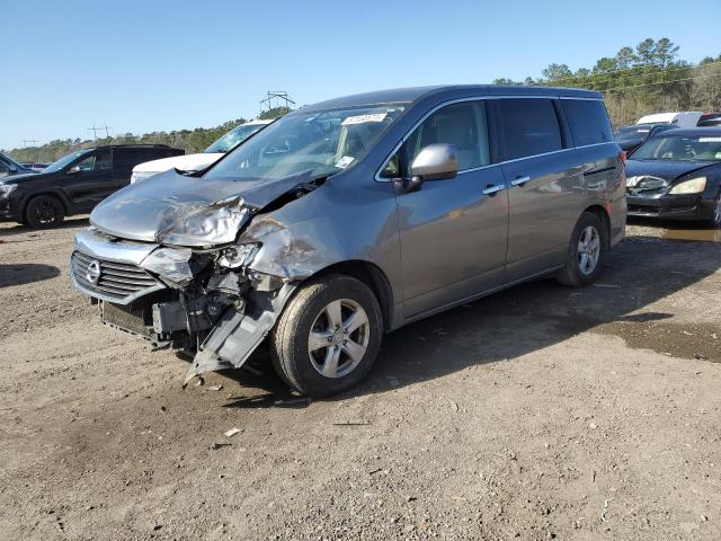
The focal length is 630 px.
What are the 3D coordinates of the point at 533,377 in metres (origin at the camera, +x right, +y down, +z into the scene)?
(1.18, 0.73, 4.26)

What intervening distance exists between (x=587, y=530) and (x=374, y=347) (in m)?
1.86

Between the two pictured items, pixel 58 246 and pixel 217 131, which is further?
pixel 217 131

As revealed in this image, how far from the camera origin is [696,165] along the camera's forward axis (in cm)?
954

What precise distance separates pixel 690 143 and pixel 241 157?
8.27 metres

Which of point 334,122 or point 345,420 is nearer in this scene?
point 345,420

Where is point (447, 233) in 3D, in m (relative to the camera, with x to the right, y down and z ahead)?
(0.64, -0.27, 4.60)

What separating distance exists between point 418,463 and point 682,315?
3486mm

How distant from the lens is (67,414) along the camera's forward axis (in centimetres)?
400

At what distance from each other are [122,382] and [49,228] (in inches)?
402

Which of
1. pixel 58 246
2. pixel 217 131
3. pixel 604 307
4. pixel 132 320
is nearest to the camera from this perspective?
pixel 132 320

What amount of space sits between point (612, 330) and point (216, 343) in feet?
10.7

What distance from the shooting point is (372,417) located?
3.75m

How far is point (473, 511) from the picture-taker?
282 centimetres

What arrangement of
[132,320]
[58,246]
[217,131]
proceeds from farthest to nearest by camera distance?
[217,131] → [58,246] → [132,320]

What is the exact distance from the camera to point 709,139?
10.1 meters

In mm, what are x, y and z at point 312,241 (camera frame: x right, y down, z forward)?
(-290, -174, 3791)

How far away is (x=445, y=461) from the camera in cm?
324

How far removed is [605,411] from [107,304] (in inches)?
128

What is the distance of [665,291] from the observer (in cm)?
632

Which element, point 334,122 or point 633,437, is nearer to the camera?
point 633,437

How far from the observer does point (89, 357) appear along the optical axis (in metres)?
4.98

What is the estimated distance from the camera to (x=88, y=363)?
4863 mm
